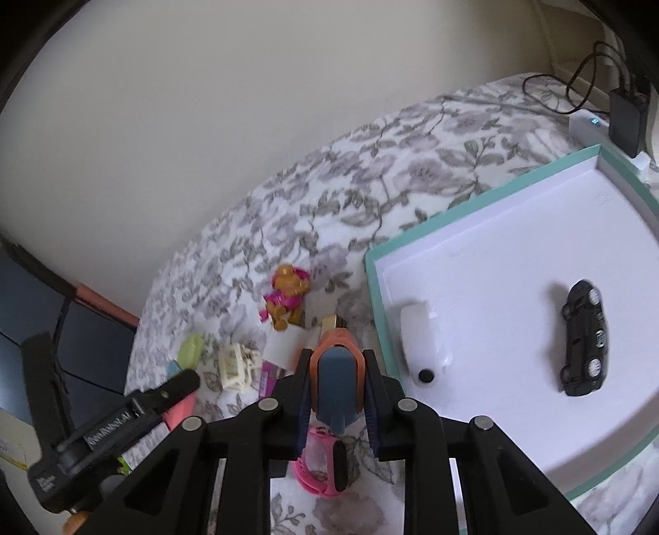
- the surface at (424, 351) depth: 13.8 centimeters
- depth order the surface at (423, 140) vs the surface at (311, 107) - farther: The surface at (311, 107)
- lens-to-surface at (446, 336) distance: 17.7 centimeters
- the surface at (477, 407) camera distance: 14.0 centimeters
